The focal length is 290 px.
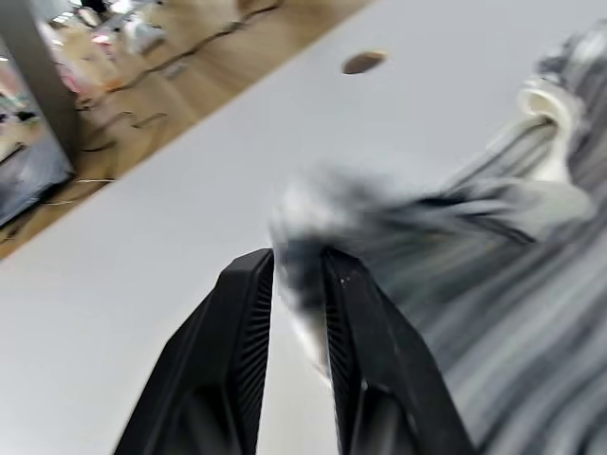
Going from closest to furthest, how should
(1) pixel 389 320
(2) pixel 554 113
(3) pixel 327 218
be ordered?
(1) pixel 389 320 < (3) pixel 327 218 < (2) pixel 554 113

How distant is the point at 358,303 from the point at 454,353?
0.09 metres

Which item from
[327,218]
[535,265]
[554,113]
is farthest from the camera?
[554,113]

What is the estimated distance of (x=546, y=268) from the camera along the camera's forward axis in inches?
5.21

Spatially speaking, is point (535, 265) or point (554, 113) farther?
point (554, 113)

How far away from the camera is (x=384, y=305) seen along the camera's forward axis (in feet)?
0.21

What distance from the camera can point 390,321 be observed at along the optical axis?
0.203 feet

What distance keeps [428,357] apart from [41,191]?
1.964 feet

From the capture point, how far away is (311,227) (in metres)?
0.10

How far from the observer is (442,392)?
0.176 feet

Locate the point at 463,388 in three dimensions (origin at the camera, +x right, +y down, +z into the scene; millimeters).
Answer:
(65, 59, 118)

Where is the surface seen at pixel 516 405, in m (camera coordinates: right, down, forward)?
(0.081, 0.062, 0.110)

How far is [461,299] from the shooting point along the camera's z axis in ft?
0.44

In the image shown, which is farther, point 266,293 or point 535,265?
point 535,265

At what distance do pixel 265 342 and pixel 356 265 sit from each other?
32mm

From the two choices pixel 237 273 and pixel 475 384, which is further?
pixel 475 384

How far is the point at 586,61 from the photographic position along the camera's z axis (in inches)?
8.00

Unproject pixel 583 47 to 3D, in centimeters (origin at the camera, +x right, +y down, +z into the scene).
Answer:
(21.0, -14.8, 21.0)

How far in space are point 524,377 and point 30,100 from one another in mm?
557

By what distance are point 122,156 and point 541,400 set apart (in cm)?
54.7

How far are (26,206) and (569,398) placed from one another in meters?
0.64

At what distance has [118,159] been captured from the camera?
1.478 feet

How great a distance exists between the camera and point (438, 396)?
0.05 meters
